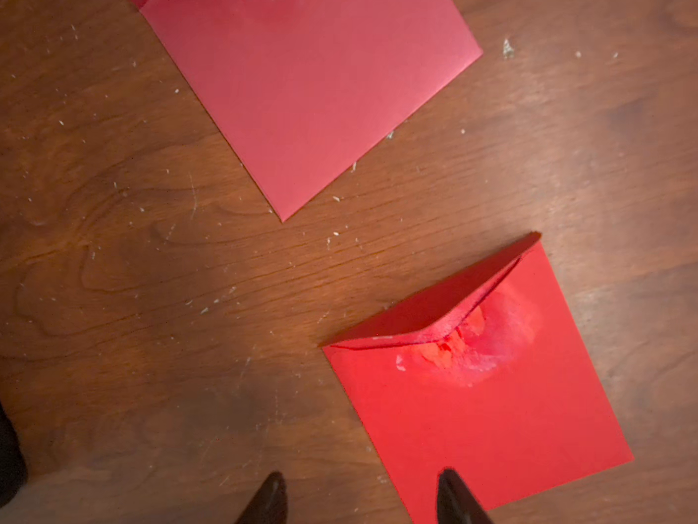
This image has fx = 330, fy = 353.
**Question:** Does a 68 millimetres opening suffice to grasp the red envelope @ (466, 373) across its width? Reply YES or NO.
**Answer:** NO

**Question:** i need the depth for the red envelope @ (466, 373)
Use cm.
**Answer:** The red envelope @ (466, 373) sits about 16.6 centimetres away.

